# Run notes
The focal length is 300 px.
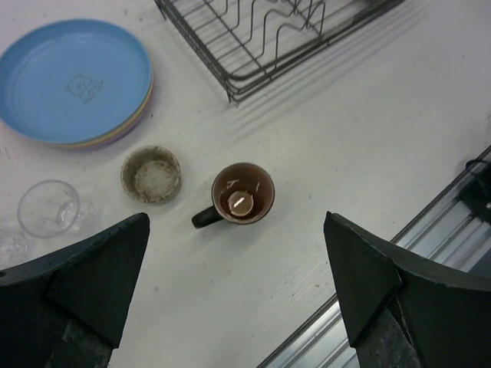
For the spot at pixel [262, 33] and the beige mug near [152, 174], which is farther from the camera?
The spot at pixel [262, 33]
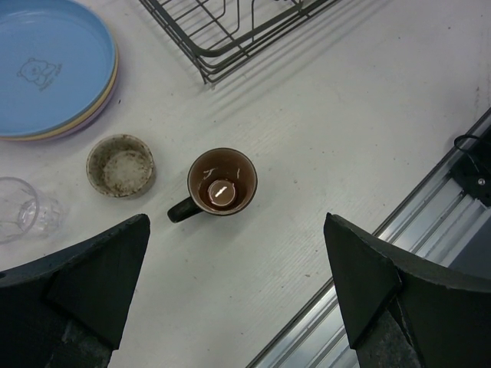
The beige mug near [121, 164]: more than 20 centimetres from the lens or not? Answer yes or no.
Yes
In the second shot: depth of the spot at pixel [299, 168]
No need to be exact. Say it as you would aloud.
Thirty-nine centimetres
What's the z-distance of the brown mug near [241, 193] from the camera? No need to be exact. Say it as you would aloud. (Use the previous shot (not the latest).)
Thirty-nine centimetres
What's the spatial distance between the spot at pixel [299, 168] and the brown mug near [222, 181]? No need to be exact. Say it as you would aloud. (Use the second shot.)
Ten centimetres
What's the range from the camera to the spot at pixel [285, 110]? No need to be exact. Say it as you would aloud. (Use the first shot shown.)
Forty-four centimetres
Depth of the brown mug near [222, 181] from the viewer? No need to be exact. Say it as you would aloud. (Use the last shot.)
Thirty-six centimetres
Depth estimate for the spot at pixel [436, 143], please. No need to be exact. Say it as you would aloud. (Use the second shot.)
Forty-two centimetres
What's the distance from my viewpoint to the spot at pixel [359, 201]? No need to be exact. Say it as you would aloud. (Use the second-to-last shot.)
Forty-one centimetres
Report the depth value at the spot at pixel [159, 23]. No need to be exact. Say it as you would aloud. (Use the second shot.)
Forty-one centimetres
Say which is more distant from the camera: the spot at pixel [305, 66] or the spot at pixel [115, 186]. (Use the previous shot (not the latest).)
The spot at pixel [305, 66]
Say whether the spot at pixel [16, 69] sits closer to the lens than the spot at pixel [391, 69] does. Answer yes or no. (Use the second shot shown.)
Yes
